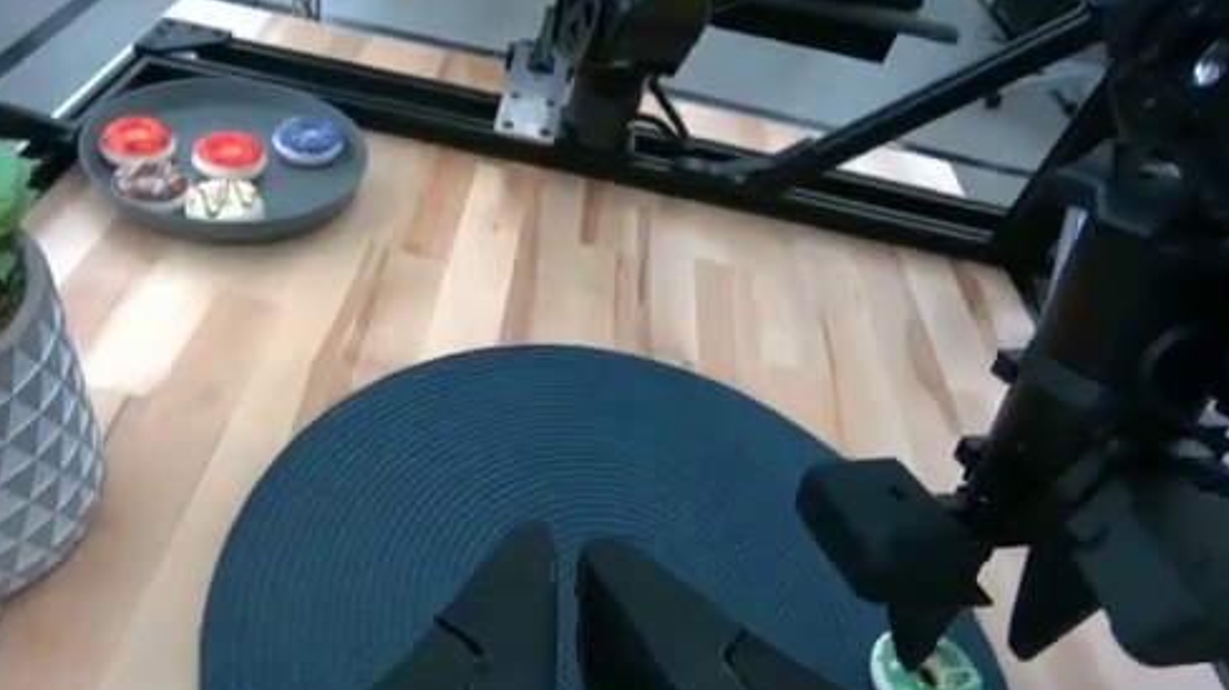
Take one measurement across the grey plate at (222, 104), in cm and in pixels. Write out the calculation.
Physical span ~ 19.3 cm
Edges: (81, 159), (366, 159)
Span in the image = 366 - 81 = 285 px
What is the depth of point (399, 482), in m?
0.421
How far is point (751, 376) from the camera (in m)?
0.529
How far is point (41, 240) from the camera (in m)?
0.508
